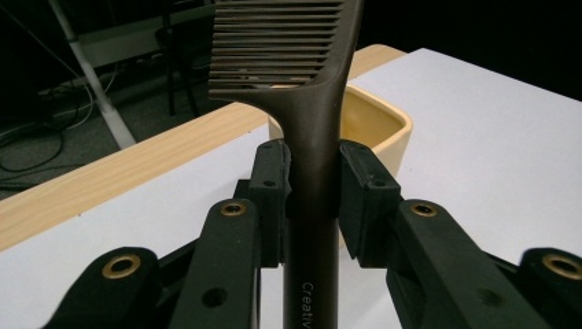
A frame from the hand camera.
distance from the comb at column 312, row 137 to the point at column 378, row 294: 182 millimeters
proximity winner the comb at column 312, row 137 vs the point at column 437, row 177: the comb at column 312, row 137
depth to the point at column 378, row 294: 230 millimeters
